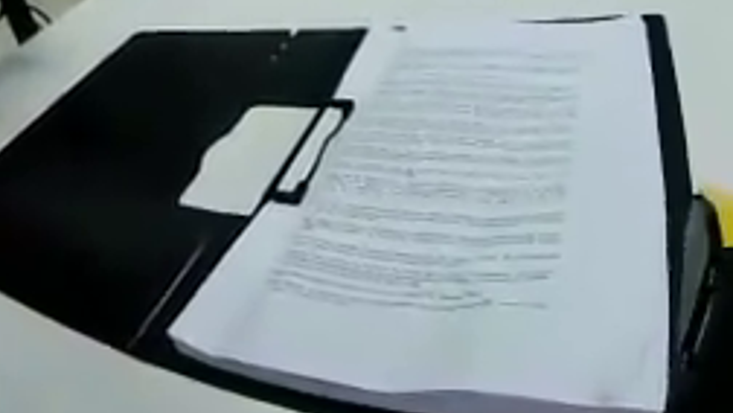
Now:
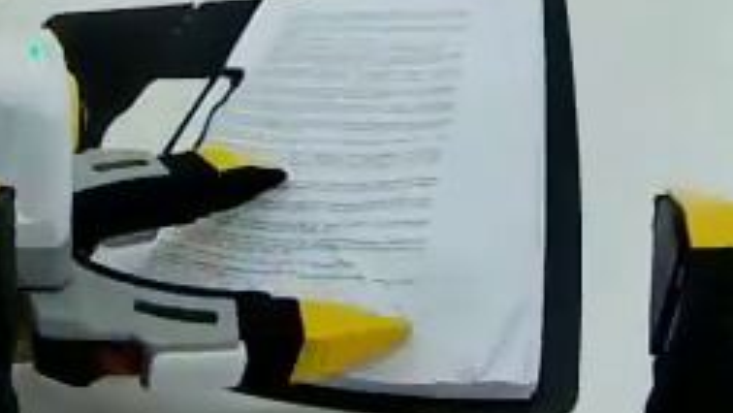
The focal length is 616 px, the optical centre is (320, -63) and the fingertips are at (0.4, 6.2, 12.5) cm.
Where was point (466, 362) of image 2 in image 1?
[603, 389]
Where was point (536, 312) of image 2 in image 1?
[663, 344]
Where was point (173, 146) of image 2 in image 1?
[284, 175]
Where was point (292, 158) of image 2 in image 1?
[411, 190]
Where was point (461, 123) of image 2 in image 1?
[580, 162]
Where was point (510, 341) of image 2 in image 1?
[642, 371]
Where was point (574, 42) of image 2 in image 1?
[680, 86]
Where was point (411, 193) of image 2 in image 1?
[538, 229]
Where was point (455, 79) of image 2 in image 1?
[571, 119]
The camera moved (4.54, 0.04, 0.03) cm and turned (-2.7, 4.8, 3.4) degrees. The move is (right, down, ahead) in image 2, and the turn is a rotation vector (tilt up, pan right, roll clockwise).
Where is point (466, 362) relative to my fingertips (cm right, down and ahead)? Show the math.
Match in image 1: (603, 389)
Lens distortion: too large to triangulate
Estimated depth ~ 17.7 cm
Right of the camera ~ 5.2 cm
Down from the camera ~ 15.2 cm
Offset = (right, down, depth) - fingertips = (5.2, 15.2, 17.7) - (0.4, 6.2, 12.5) = (4.8, 9.0, 5.2) cm
Would closing now pinch that exact spot? no
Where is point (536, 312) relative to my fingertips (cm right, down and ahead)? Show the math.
Match in image 1: (663, 344)
Lens distortion: too large to triangulate
Estimated depth ~ 18.8 cm
Right of the camera ~ 8.1 cm
Down from the camera ~ 14.0 cm
Offset = (right, down, depth) - fingertips = (8.1, 14.0, 18.8) - (0.4, 6.2, 12.5) = (7.7, 7.8, 6.3) cm
Would closing now pinch that exact spot? no
